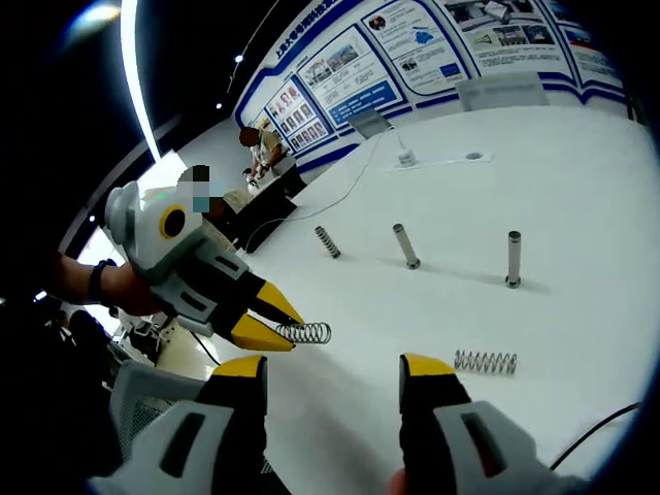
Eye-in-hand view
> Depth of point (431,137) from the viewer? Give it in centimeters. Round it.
I'd estimate 58cm.
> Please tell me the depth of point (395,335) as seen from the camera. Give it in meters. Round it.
Estimated at 0.19m.
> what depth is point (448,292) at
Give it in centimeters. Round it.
19cm or so.
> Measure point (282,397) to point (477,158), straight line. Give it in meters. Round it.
Around 0.52m, point to point.
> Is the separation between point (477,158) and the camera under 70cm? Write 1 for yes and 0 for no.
1
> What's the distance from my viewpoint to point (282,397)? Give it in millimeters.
Point (282,397) sits about 195mm away.
